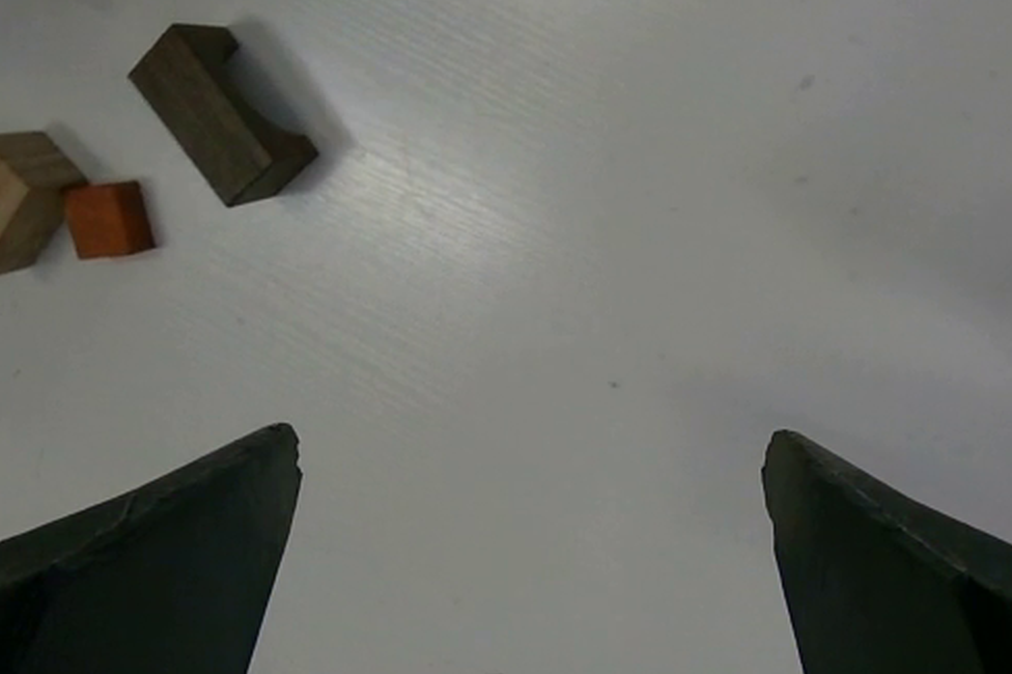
- If you read the photo like a line of Hebrew text, does the dark brown block @ (243, 152) come before or after the middle?
- after
- Would the horizontal pixel coordinate of the centre be smaller than that of the small reddish block @ (106, 214)?
- no
- Once the photo is flipped top to bottom, which side of the frame holds the small reddish block @ (106, 214), right or left?
- left
